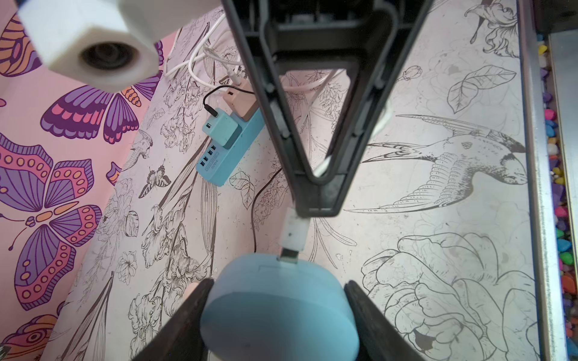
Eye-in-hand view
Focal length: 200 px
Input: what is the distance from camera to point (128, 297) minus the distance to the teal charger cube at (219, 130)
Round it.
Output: Point (128, 297) is farther by 6 centimetres.
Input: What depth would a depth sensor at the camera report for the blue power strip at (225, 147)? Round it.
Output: The blue power strip at (225, 147) sits about 32 centimetres away.
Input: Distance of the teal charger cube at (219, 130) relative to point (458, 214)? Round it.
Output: Roughly 30 centimetres in a straight line.
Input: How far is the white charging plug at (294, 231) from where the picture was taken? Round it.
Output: 8 centimetres from the camera.
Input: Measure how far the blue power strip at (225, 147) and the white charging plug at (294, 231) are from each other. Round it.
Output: I'd say 26 centimetres.
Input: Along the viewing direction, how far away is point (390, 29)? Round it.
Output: Roughly 6 centimetres.
